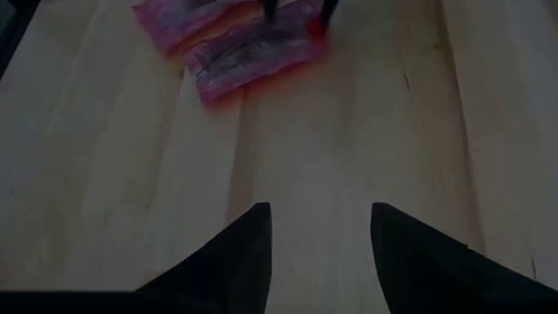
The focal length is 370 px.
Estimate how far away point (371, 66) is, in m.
0.242
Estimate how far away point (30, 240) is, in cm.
21.5
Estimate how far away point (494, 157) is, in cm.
20.5
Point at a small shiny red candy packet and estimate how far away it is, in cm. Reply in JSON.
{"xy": [261, 47], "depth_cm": 25.3}
